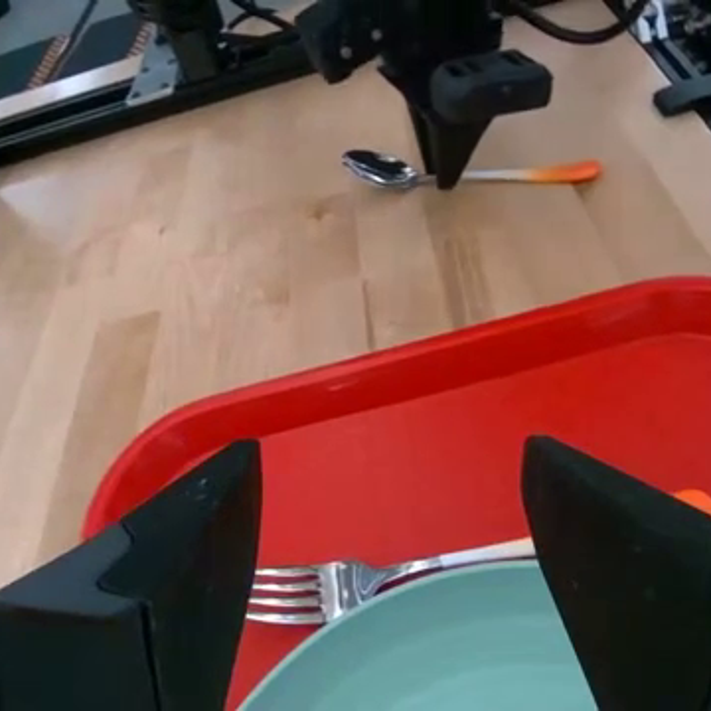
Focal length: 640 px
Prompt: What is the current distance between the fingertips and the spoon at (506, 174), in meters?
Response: 0.362

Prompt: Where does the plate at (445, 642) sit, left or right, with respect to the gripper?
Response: right

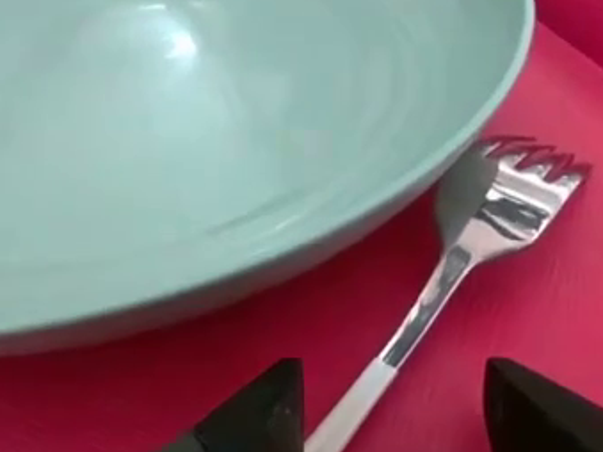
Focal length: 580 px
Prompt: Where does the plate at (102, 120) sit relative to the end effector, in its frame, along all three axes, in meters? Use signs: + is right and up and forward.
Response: (-0.077, +0.041, +0.074)

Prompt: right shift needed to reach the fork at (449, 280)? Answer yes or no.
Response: yes

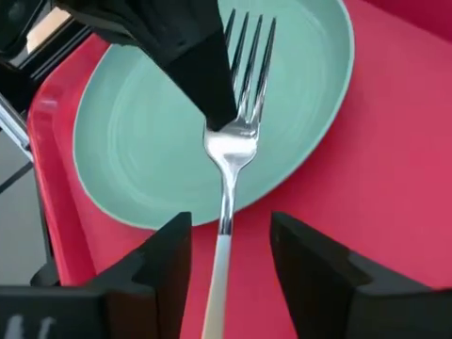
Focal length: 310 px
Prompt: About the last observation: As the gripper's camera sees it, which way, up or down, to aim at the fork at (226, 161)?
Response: up

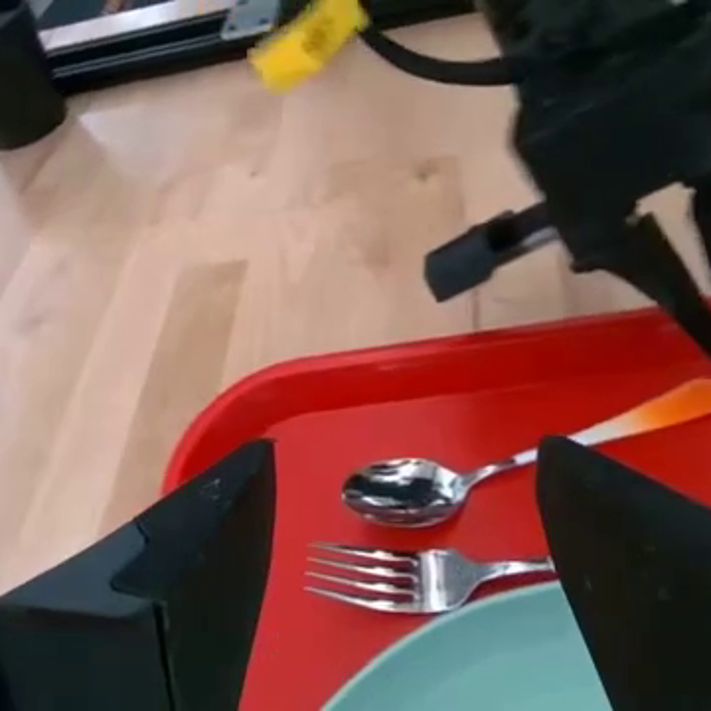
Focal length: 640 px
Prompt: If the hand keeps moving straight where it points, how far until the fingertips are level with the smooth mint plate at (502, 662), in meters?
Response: 0.074

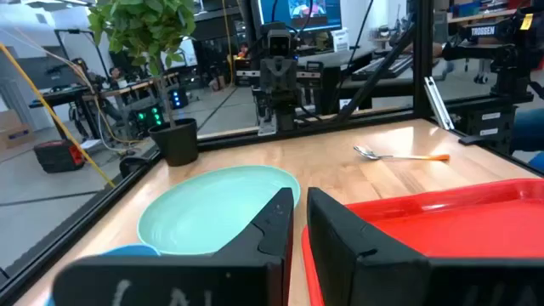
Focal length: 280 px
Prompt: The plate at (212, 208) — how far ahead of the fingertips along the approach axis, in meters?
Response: 0.313

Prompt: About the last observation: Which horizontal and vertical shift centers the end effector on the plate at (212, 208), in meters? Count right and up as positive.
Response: (-0.116, -0.189)

